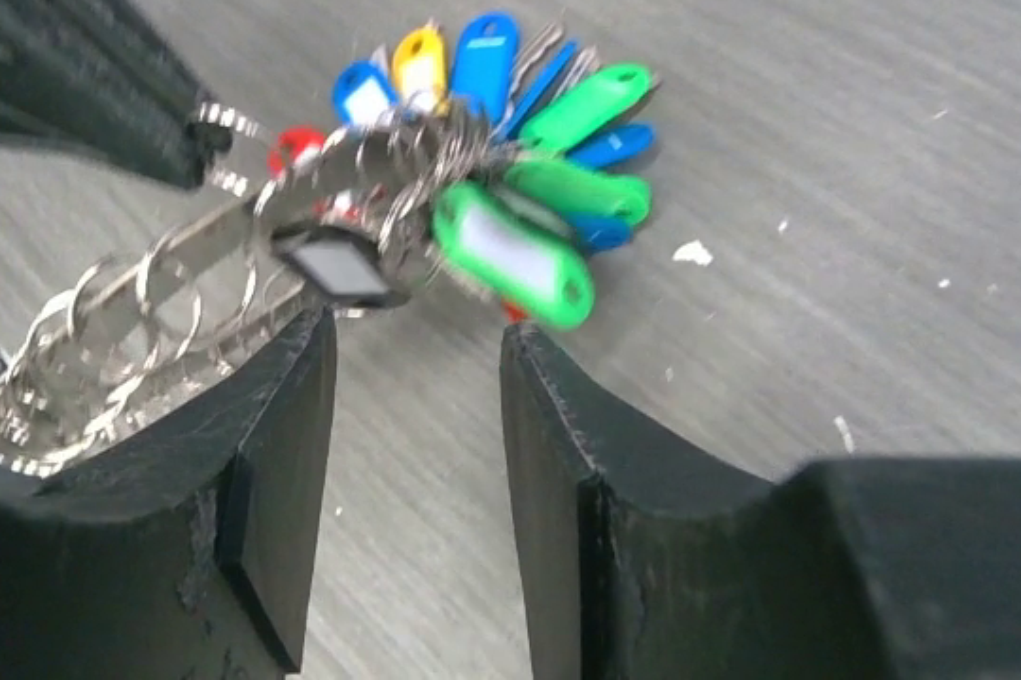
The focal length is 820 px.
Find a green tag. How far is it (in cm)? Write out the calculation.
Location: (498, 250)
Edge pixels: (491, 288), (532, 227)
Apparent size = √((532 − 491)² + (288 − 227)²) = 73 px
True size ≈ 1.6 cm
Depth = focal length × true size / apparent size = 820 × 1.6 / 73 = 18.0 cm
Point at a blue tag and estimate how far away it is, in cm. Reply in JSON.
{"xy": [488, 42], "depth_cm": 27.7}
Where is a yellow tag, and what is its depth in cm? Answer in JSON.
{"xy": [420, 51], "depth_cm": 28.6}
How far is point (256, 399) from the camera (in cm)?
10.1
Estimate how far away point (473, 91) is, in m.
0.27
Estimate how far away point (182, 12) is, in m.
0.34
